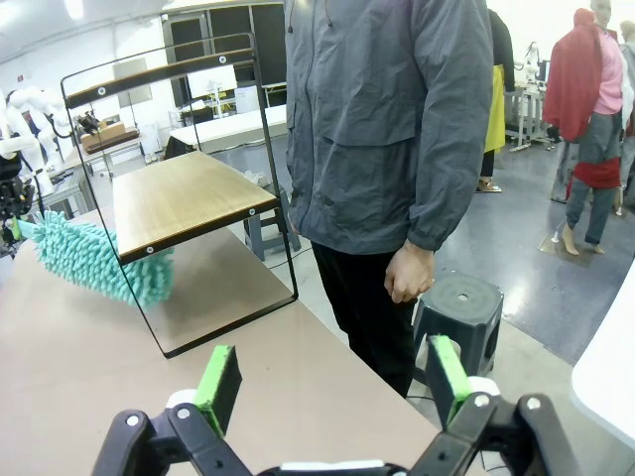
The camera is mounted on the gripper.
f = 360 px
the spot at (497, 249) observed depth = 2009 millimetres
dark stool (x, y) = (462, 303)
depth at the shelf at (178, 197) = 520 millimetres
